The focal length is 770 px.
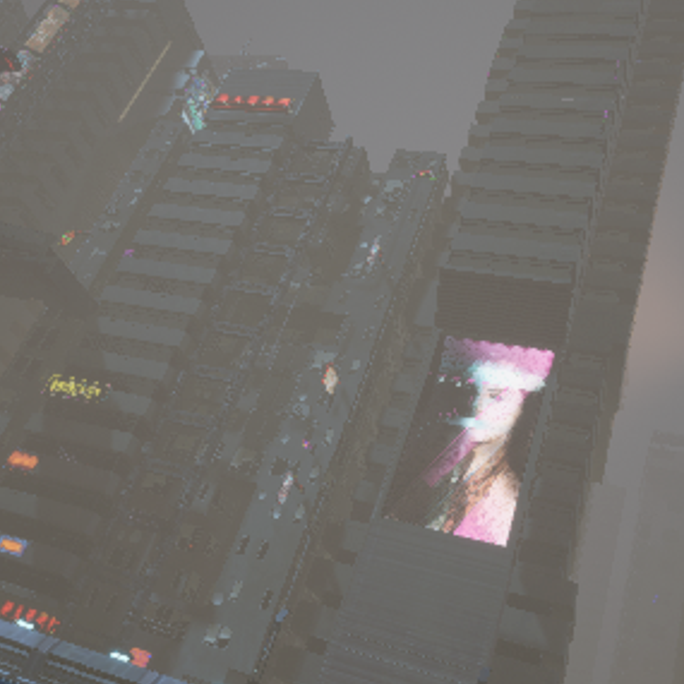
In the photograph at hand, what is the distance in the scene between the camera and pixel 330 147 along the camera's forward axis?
68590 millimetres

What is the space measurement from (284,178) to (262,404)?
21.4 metres

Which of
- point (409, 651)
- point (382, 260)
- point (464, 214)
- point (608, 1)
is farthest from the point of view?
point (608, 1)

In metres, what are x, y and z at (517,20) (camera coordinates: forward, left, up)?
(77.95, -17.54, 31.65)

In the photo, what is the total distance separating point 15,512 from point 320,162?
3891 cm

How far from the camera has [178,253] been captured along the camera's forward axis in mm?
64526

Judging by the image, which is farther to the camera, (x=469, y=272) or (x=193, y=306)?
(x=193, y=306)

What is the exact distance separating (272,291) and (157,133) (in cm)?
2538

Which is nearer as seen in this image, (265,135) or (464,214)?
(464,214)

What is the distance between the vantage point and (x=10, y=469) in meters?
55.6

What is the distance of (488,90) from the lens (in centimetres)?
7318

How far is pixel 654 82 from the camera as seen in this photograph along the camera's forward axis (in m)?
69.4

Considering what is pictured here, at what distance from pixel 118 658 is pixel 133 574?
1242 cm

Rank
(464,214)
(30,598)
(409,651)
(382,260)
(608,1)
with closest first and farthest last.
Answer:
(409,651) → (30,598) → (464,214) → (382,260) → (608,1)

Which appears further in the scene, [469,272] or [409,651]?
[469,272]

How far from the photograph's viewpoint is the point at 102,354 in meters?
59.8

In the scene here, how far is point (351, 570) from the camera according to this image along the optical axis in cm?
4987

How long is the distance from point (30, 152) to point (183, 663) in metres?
55.1

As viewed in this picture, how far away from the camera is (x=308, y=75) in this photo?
73222mm

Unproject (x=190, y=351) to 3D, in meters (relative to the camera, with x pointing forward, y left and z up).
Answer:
(58.90, 11.33, -0.88)

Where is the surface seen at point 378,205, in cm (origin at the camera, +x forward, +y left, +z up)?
(6603, -318, 1141)

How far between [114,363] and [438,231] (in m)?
28.1

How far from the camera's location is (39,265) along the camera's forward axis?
195 feet
